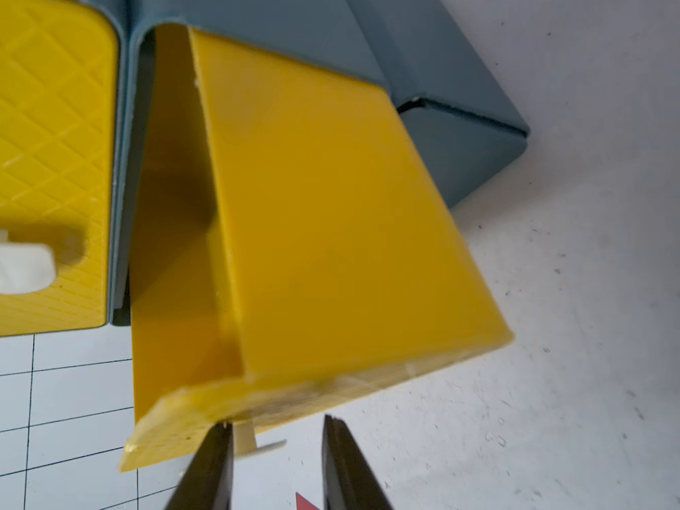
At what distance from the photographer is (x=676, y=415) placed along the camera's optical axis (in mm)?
126

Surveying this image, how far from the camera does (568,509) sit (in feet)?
0.48

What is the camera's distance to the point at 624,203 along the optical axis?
0.14m

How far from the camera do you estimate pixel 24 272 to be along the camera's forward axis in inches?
3.85

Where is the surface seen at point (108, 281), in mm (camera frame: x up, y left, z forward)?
(-11, 104, 137)

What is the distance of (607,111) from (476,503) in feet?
0.53

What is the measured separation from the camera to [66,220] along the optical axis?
9.5 cm

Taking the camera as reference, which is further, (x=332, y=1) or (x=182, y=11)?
(x=332, y=1)

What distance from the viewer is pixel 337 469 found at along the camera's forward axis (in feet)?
0.26

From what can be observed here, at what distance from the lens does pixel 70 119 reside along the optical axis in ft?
0.23

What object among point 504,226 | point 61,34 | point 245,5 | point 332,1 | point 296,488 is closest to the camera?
point 61,34

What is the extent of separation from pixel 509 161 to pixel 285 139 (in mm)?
119

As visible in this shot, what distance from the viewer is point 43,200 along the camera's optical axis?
85 mm

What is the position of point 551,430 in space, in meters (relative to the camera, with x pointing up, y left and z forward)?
(-0.063, -0.079, 0.151)

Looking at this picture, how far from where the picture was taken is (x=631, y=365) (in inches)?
5.27

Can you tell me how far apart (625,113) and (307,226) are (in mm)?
129

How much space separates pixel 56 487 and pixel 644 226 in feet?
2.47

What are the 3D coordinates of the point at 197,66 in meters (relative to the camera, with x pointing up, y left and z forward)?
(0.036, 0.030, 0.065)

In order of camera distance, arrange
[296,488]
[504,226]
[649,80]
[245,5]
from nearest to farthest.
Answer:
[245,5] → [649,80] → [504,226] → [296,488]

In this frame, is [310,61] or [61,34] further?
[310,61]

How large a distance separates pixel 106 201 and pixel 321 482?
25.7 centimetres

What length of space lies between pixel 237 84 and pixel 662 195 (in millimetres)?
135

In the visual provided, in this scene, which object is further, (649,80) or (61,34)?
(649,80)
